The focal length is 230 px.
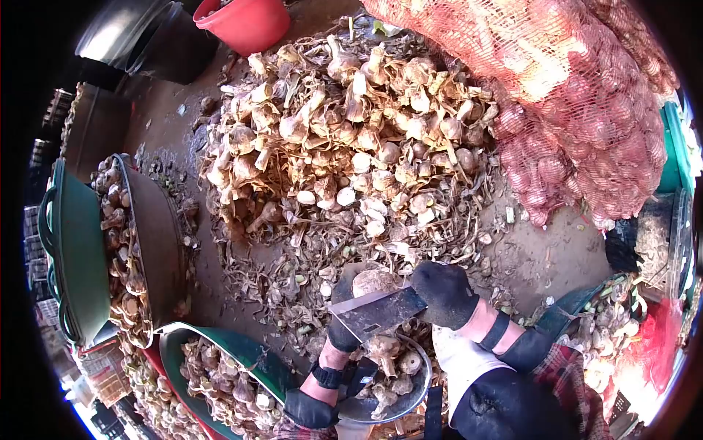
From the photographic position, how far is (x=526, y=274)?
465mm

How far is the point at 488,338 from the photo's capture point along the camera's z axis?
246mm

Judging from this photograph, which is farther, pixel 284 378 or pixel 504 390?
pixel 284 378

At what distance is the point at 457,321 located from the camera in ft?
0.875

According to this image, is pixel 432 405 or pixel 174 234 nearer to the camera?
pixel 432 405

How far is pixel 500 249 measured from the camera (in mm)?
465

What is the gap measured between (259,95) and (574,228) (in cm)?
81.7

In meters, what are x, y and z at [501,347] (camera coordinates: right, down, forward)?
(0.186, 0.167, 0.238)

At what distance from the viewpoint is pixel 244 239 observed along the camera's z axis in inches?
20.39

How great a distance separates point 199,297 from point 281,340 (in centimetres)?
31.4

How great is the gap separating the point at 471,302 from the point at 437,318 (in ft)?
0.182

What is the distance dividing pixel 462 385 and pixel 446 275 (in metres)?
0.162

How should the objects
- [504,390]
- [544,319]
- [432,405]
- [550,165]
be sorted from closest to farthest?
1. [504,390]
2. [432,405]
3. [550,165]
4. [544,319]

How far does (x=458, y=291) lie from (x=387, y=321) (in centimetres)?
10.1

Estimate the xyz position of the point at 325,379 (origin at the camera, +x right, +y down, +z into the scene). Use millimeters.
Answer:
(-58, 211, 257)

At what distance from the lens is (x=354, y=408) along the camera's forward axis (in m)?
0.441

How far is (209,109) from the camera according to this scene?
50.4 centimetres

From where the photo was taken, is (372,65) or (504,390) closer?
(504,390)

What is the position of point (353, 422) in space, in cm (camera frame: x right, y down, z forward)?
(-3.4, 48.9, 40.5)

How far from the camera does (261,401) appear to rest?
39.0 centimetres

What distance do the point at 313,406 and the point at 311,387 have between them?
32 mm

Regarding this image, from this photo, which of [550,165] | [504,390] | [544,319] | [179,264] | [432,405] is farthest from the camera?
[179,264]

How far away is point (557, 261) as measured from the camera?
45.3 cm
